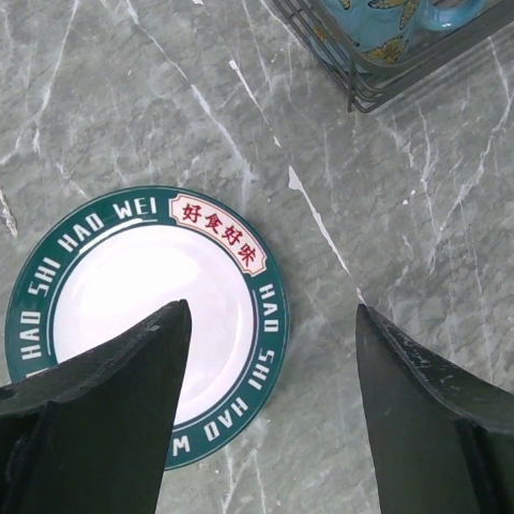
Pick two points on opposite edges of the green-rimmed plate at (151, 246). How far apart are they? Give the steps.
Real span ≈ 19.9 cm
Edges: (37, 246), (275, 382)
Span in the image = √((275 - 37)² + (382 - 246)²) = 274 px
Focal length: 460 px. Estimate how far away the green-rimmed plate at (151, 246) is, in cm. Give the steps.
Distance from the camera = focal length × real span / span in the image = 460 × 19.9 / 274 = 33.4 cm
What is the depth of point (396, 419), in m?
0.091
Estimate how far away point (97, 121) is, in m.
0.391
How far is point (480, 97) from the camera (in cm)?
39.2
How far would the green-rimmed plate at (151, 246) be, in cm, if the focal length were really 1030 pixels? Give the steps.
Distance from the camera = focal length × real span / span in the image = 1030 × 19.9 / 274 = 74.8 cm
